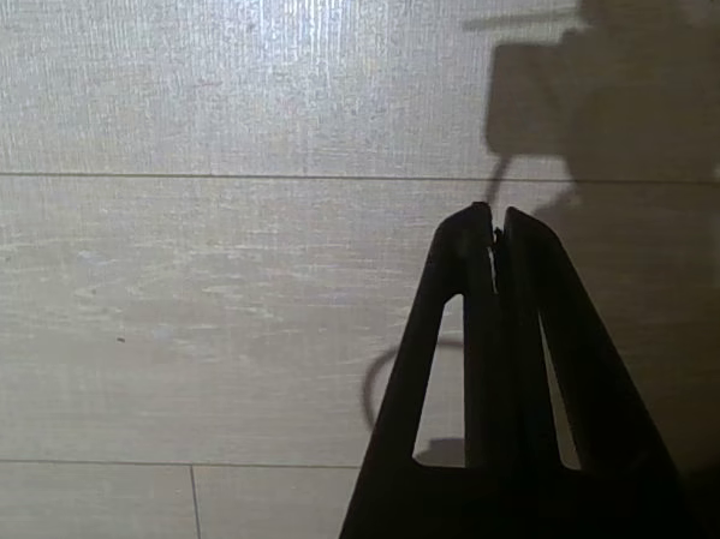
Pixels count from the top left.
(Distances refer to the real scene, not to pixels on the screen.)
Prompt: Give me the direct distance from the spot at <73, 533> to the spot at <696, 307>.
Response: 44.4 centimetres

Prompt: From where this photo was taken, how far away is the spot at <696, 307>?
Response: 45.7 centimetres

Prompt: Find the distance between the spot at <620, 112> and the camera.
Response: 42.0 centimetres

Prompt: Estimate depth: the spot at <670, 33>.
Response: 40.3 centimetres

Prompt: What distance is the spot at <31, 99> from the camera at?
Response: 44.8 centimetres

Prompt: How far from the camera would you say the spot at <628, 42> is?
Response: 40.6 centimetres

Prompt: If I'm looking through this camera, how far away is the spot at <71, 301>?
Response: 49.2 centimetres

